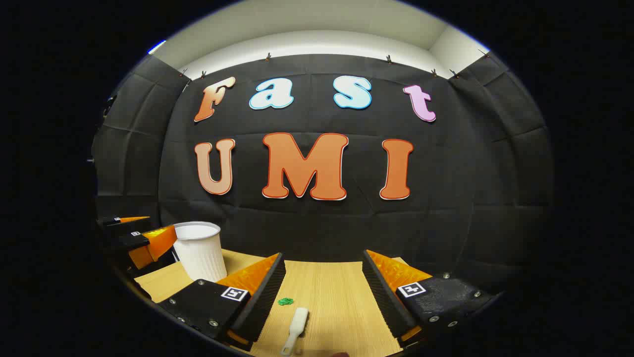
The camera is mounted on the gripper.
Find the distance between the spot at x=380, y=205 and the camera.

61.8cm.

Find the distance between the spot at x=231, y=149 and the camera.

64.0cm.

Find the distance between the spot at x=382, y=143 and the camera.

60.5cm.

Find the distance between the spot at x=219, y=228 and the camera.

49.9cm.

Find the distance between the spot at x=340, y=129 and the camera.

61.8cm.

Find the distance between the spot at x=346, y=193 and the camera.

62.6cm.

